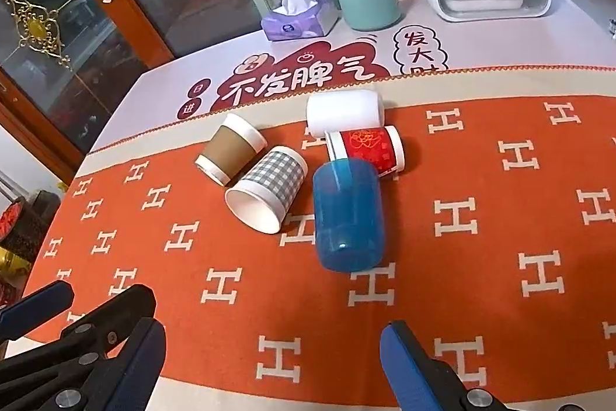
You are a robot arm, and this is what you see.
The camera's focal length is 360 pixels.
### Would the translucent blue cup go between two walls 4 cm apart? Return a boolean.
false

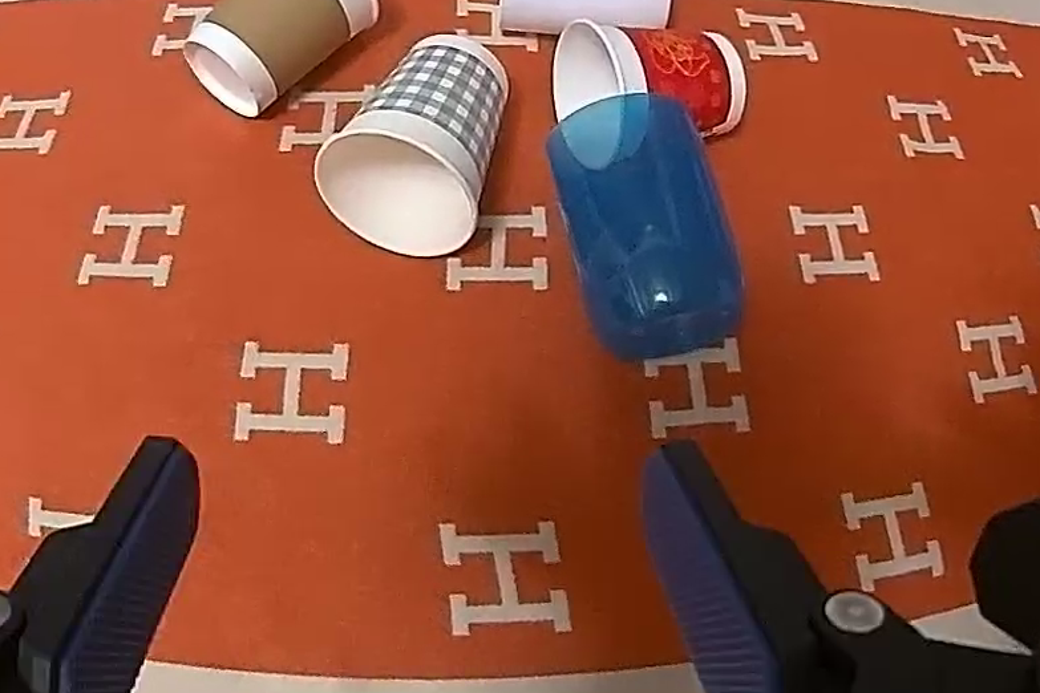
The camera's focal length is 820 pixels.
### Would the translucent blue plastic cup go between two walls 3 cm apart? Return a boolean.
false

